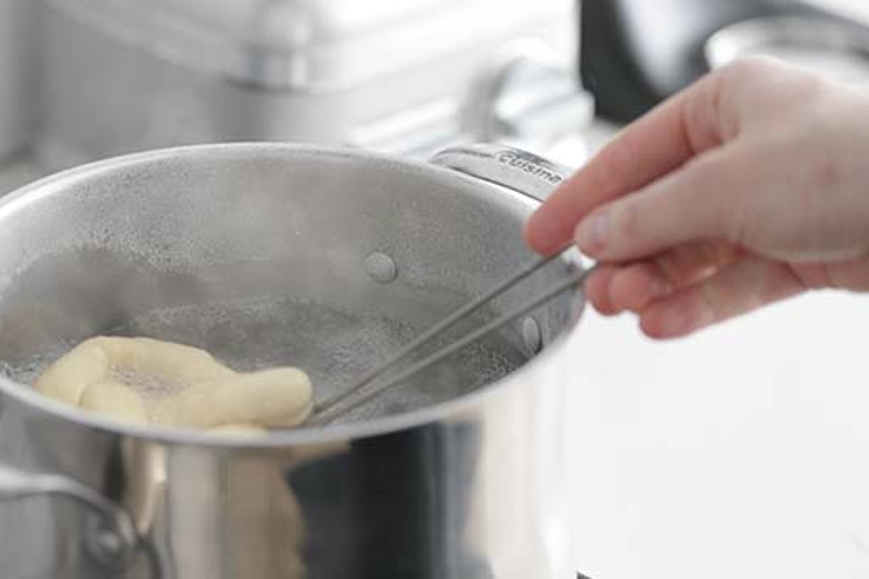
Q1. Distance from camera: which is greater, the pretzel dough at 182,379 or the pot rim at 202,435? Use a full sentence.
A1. Ranking the pretzel dough at 182,379 and the pot rim at 202,435 by depth, the farther comes out as the pretzel dough.

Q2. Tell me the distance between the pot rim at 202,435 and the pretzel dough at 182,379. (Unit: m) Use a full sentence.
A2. The 3D distance between the pot rim at 202,435 and the pretzel dough at 182,379 comes to 0.155 m.

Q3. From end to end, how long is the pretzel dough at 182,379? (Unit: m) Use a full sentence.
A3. From one end to the other, the pretzel dough at 182,379 is roughly 0.104 m.

